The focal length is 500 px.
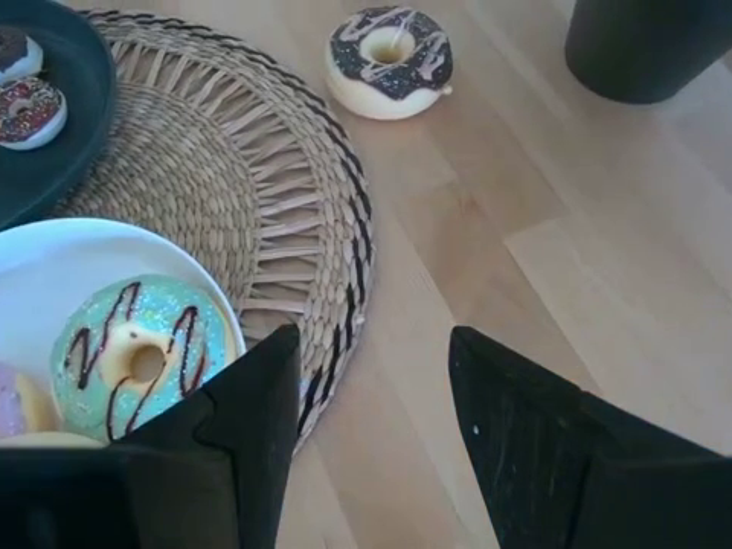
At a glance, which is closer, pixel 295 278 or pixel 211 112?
pixel 295 278

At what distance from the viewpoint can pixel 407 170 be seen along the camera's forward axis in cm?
30.3

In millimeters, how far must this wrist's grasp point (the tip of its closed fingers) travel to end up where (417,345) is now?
151

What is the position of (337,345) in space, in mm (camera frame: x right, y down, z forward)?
(-15, 36, 251)

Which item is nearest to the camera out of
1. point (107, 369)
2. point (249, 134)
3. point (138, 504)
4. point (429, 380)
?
point (138, 504)

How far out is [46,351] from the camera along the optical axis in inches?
9.31

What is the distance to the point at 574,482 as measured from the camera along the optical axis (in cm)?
6.4

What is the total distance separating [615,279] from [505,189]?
7.8 cm

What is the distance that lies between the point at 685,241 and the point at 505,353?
0.253m

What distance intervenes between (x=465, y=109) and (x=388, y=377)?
0.603 feet

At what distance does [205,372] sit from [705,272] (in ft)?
0.880

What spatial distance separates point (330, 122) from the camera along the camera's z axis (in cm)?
31.2

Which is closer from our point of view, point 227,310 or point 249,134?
point 227,310

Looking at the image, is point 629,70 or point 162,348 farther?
point 629,70

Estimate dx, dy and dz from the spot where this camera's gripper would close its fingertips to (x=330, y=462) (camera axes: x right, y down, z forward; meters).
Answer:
(-0.020, 0.071, 0.122)

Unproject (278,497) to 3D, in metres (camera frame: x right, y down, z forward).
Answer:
(-0.015, 0.038, 0.084)

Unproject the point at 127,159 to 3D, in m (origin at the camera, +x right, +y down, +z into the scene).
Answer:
(-0.147, -0.071, 0.293)

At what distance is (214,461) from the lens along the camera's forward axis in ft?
0.176

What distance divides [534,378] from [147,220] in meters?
0.252

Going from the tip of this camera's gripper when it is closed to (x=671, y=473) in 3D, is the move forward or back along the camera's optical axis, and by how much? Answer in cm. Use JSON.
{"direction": "back", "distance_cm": 6.1}

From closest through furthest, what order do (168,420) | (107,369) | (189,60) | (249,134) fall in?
(168,420) → (107,369) → (249,134) → (189,60)

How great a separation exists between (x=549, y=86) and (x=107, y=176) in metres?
0.290

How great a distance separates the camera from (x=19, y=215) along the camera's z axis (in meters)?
0.246

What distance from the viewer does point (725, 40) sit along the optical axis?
28.2 cm

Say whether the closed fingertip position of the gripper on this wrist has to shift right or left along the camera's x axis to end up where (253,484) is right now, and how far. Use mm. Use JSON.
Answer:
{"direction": "left", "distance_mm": 18}

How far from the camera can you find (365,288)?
26.5cm

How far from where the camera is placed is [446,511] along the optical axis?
0.741ft
